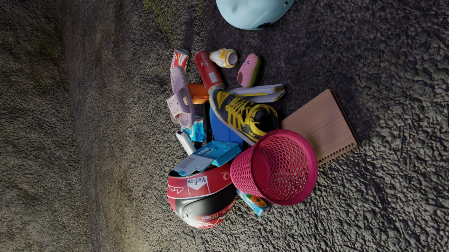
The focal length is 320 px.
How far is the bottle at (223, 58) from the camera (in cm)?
109.0
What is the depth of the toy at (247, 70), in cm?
99.9
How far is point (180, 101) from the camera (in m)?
1.118
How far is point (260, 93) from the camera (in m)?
0.961
